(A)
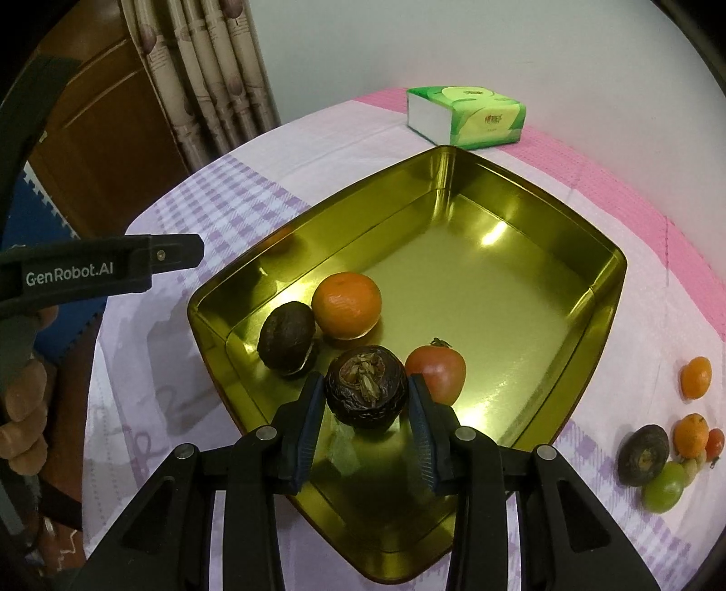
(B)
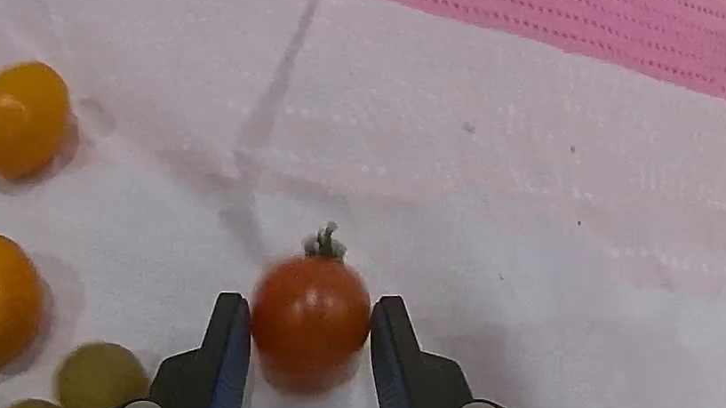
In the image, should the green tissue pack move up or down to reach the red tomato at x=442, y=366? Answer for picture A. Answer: down
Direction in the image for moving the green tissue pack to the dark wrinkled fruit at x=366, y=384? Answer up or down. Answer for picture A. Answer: down
